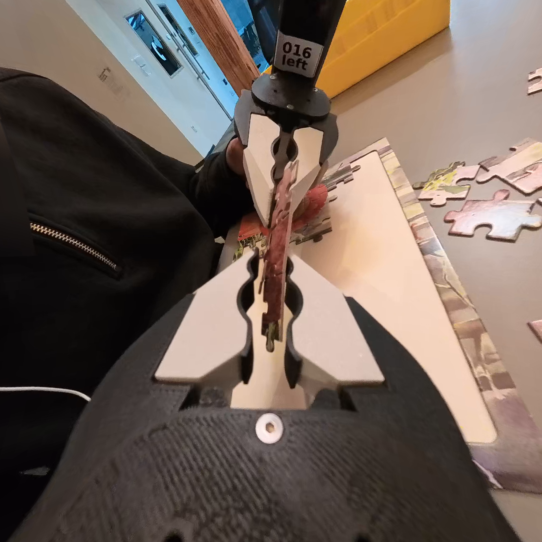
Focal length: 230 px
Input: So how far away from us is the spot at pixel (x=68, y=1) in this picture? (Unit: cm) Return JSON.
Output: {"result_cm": 237.8}
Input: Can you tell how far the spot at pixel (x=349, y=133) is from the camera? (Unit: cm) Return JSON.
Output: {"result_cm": 31.9}
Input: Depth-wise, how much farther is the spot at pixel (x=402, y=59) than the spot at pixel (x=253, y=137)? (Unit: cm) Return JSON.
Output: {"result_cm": 17.0}
